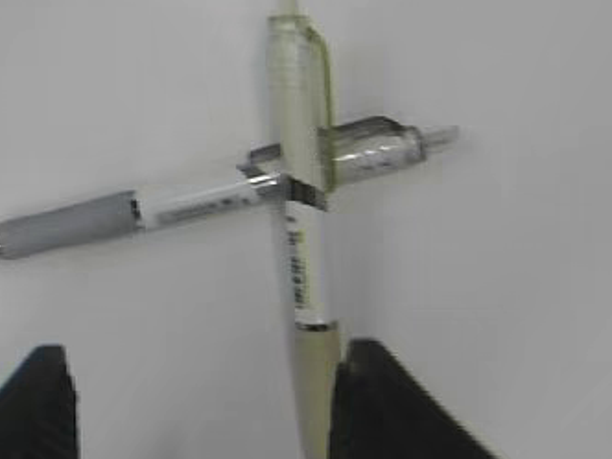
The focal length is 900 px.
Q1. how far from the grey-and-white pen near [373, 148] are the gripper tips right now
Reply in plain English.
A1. 15.0 centimeters.

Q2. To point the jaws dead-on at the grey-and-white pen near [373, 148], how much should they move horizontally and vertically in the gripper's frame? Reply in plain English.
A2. Move the gripper 5.2 centimeters right and 2.6 centimeters down.

